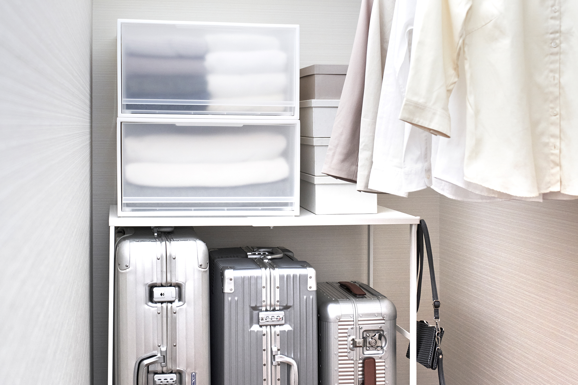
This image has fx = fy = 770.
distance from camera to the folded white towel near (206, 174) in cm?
195 cm

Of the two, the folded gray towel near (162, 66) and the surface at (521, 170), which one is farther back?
the folded gray towel near (162, 66)

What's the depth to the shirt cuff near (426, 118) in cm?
140 cm

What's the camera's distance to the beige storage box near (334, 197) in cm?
201 cm

